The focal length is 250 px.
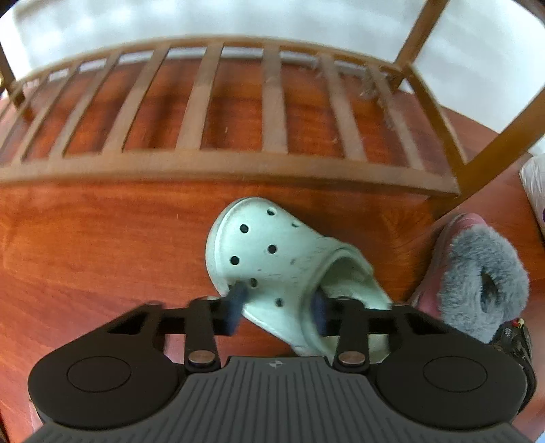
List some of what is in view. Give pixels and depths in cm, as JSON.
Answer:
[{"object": "shoe rack", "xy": [238, 163], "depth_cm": 18.6}, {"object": "mint green clog", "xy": [282, 252], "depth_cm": 16.7}]

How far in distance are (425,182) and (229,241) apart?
7.30 inches

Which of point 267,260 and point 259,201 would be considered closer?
point 267,260

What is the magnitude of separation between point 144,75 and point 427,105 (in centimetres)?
34.4

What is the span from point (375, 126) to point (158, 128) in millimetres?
274

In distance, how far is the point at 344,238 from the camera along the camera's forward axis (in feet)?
0.772

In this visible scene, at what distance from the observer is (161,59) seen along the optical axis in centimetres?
23.8

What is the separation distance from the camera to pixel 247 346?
183mm

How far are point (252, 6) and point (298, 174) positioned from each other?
0.266m

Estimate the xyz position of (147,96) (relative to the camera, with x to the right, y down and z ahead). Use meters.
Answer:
(-0.173, -0.169, 0.275)

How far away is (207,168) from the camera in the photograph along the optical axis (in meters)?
0.181

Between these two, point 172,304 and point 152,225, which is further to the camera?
point 152,225

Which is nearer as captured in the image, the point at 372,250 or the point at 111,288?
the point at 111,288

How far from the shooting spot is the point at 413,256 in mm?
240

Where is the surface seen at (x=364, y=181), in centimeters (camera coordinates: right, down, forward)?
(7.1, -3.5, 20.0)

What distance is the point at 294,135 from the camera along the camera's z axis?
278 mm

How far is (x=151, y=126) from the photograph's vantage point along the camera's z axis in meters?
0.255

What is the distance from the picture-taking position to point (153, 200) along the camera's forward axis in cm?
22.0
